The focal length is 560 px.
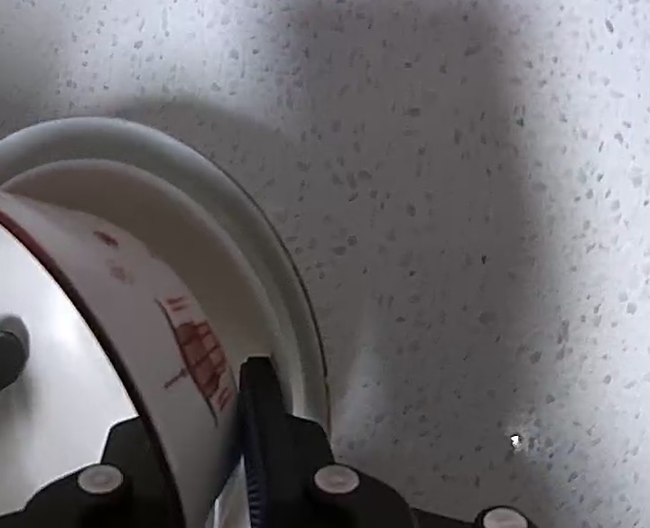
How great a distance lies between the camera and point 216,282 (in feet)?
0.45

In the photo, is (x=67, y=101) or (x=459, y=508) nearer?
(x=459, y=508)

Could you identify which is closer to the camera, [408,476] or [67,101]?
[408,476]

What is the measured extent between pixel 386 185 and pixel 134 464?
114mm

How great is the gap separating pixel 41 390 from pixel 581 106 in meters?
0.18

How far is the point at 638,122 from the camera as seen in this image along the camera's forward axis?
0.491ft

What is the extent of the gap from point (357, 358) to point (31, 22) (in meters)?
0.20

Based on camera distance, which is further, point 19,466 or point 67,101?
point 67,101

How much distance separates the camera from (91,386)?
0.498ft

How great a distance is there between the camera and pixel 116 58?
0.20 m

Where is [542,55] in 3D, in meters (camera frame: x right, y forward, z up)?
(0.070, 0.158, 0.062)

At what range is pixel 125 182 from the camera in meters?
0.14

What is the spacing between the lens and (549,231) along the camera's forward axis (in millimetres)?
157

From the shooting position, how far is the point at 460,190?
0.16 meters

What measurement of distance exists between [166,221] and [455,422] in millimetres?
101

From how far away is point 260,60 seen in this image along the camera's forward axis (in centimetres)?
18.2

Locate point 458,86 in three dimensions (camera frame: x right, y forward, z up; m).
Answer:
(0.043, 0.165, 0.054)

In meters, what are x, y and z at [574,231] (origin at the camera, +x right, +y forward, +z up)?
(0.074, 0.154, 0.008)

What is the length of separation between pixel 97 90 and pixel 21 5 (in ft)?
0.25

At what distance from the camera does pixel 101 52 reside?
0.660 feet
